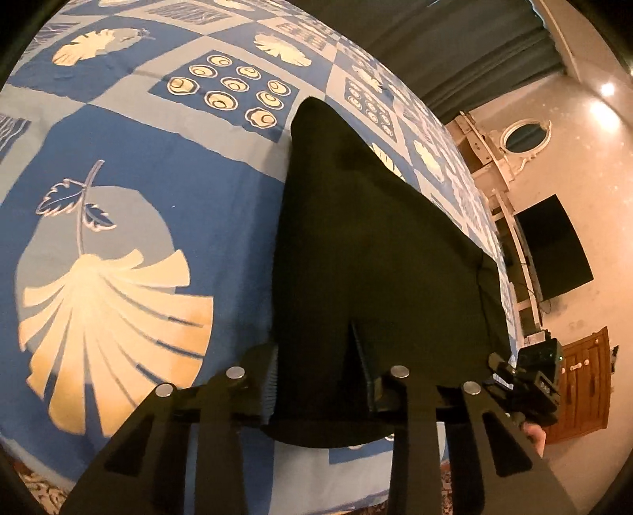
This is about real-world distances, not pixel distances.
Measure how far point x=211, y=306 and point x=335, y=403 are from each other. 8.2 cm
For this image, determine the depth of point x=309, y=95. 28.8 cm
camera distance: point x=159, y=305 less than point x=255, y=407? no
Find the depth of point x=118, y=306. 9.0 cm
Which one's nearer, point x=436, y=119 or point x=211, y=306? point x=211, y=306
